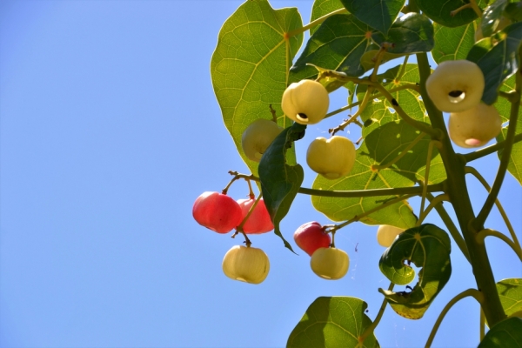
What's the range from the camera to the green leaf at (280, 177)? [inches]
18.9 in.
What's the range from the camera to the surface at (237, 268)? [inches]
21.4 in.
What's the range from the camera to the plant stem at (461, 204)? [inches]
18.9 in.
